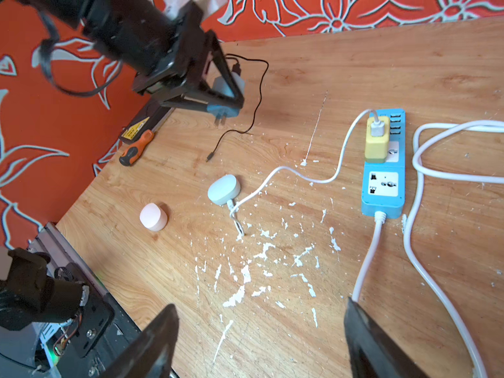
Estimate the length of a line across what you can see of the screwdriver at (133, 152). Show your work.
Actual size ≈ 11.2 cm
Endpoints: (123, 165), (151, 130)
Apparent size = √((151 − 123)² + (165 − 130)²) = 45 px
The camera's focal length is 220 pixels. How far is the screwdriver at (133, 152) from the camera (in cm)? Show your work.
Distance from the camera = focal length × actual size ÷ apparent size = 220 × 11.2 ÷ 45 = 54.8 cm
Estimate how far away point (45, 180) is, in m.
0.573
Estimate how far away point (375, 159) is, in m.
0.295
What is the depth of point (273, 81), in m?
0.534
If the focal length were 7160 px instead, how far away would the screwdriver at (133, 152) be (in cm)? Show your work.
Distance from the camera = focal length × actual size ÷ apparent size = 7160 × 11.2 ÷ 45 = 1782.0 cm
